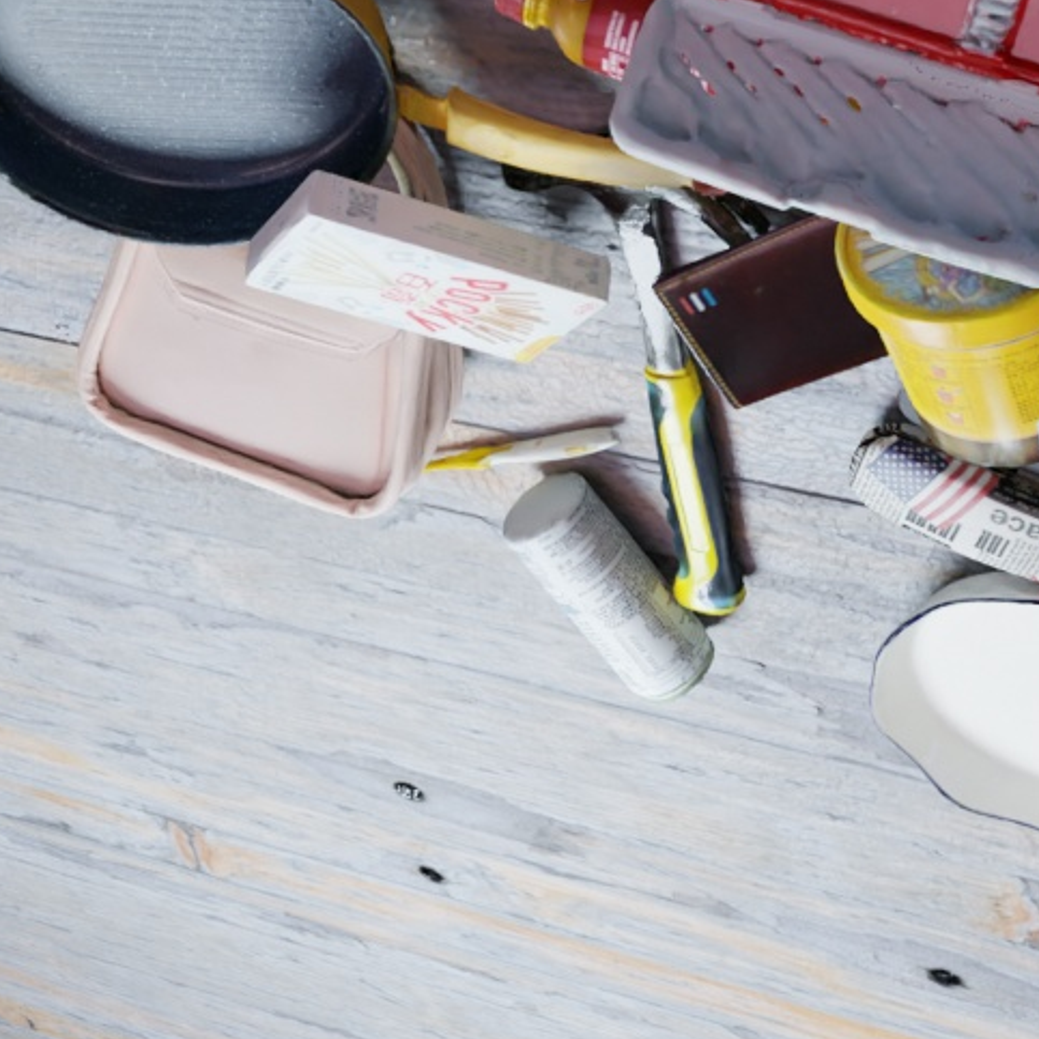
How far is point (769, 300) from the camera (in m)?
0.935
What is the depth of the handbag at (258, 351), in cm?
103.4
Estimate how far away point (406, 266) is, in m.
0.938
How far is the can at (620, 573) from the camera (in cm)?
115.6
